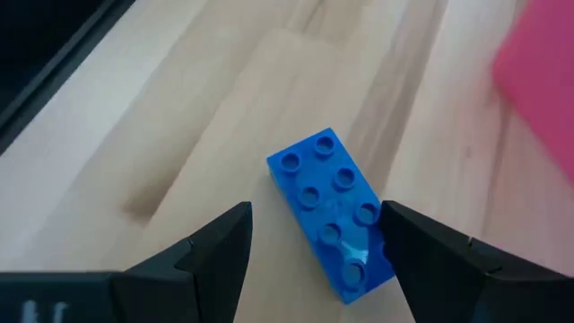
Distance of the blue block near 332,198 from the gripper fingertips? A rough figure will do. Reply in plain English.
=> Around 1 centimeter, I'd say.
